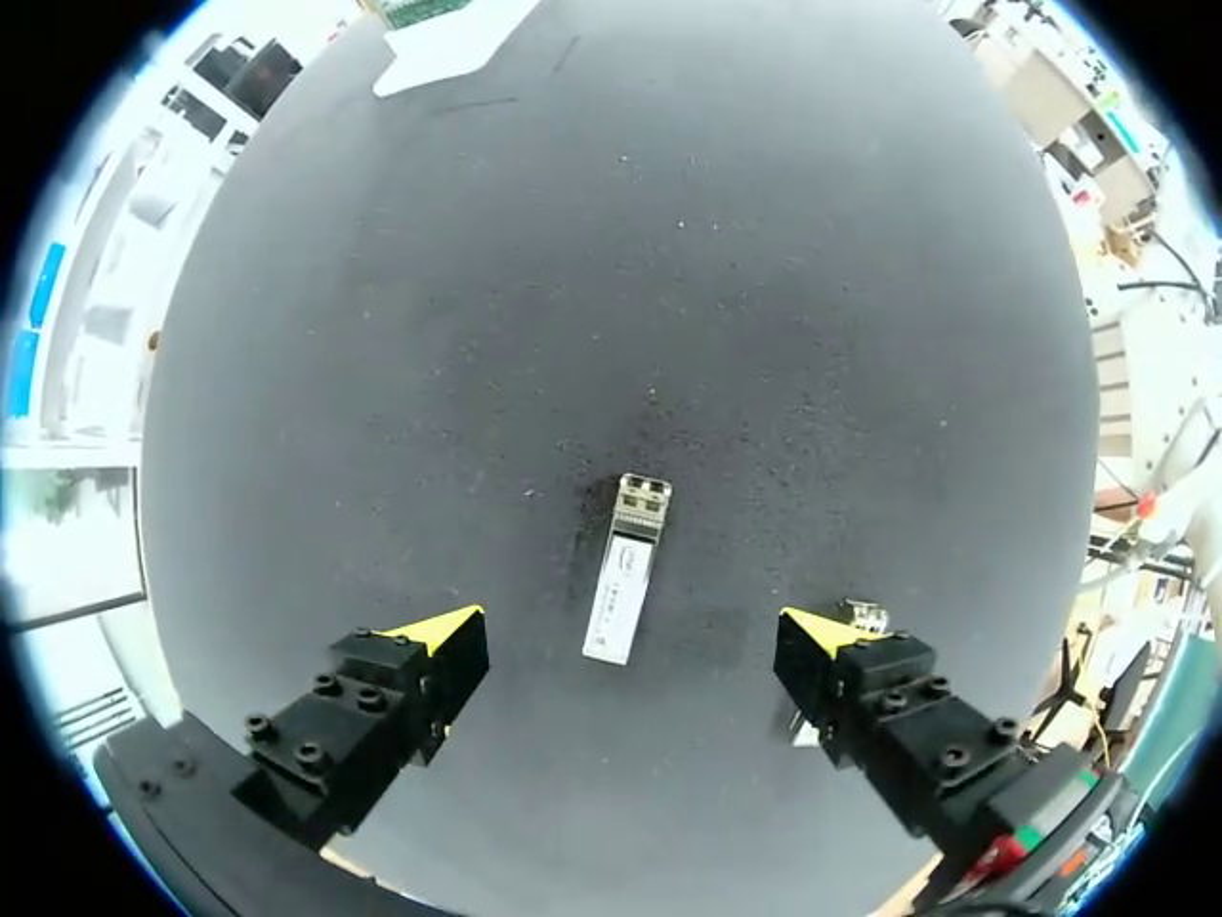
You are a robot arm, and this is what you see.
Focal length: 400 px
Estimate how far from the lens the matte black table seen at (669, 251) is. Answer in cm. Roughly 12cm from the viewpoint.
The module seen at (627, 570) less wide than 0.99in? Yes.
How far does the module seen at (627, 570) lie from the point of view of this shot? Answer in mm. The camera is 113mm from the module seen at (627, 570).
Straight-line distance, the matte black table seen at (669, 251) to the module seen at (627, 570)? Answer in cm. Estimated: 10cm.
